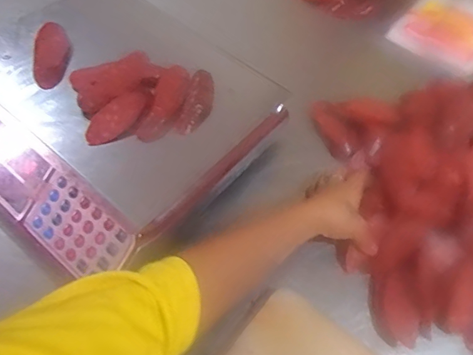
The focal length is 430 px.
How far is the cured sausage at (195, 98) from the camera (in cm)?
51.9
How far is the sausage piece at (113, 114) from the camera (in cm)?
48.7
